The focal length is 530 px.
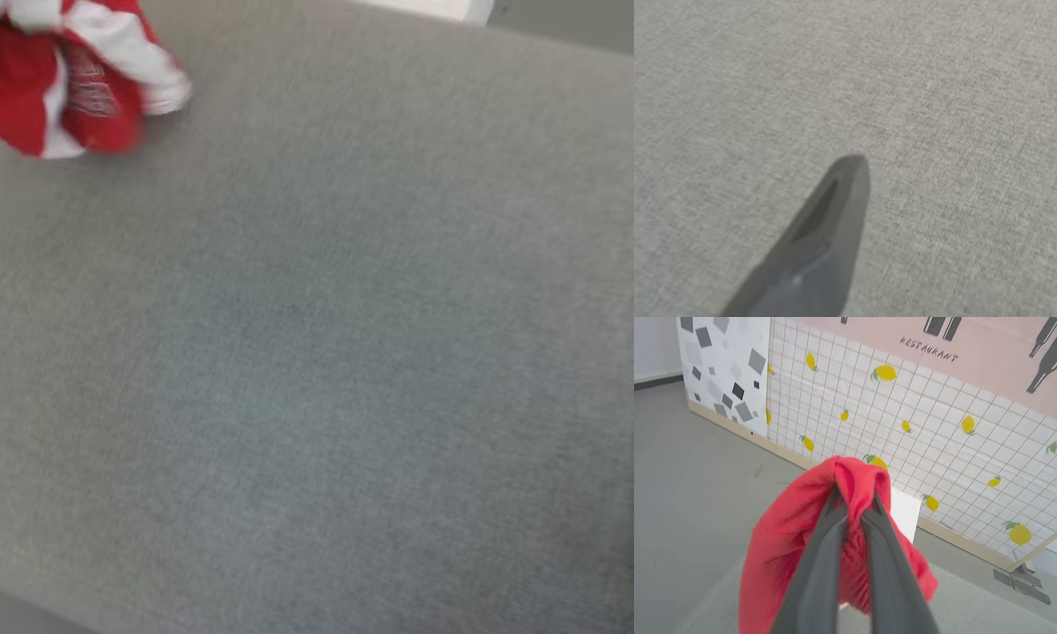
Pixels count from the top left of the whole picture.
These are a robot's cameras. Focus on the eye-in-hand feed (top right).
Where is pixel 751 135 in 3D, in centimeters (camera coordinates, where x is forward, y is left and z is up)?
(19.6, 3.2, 0.8)

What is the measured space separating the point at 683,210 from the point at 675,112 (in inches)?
1.99

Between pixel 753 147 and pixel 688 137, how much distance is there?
0.028m

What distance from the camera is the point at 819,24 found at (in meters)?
0.238

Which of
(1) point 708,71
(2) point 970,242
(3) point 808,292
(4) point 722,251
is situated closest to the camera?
(3) point 808,292

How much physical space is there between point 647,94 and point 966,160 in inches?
5.27

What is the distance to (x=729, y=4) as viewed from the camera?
0.268m

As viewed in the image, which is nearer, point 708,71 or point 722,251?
point 722,251

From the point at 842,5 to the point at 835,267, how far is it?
183 millimetres

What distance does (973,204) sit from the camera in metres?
0.152

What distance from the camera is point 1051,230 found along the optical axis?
139mm

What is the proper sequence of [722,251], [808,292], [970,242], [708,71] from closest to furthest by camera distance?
1. [808,292]
2. [970,242]
3. [722,251]
4. [708,71]

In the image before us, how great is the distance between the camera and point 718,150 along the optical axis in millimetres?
195

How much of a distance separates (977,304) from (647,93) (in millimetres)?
160

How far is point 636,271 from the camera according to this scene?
6.67 inches

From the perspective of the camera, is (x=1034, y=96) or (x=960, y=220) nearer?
(x=960, y=220)

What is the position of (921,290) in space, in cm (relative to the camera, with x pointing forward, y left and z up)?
(13.9, -2.0, -3.4)

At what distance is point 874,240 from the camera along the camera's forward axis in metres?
0.153

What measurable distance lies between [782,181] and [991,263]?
0.237 feet

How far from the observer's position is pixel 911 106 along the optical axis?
0.613ft

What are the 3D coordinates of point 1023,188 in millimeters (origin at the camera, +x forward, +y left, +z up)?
(151, -52, -9)

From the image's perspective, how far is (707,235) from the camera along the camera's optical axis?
0.171m
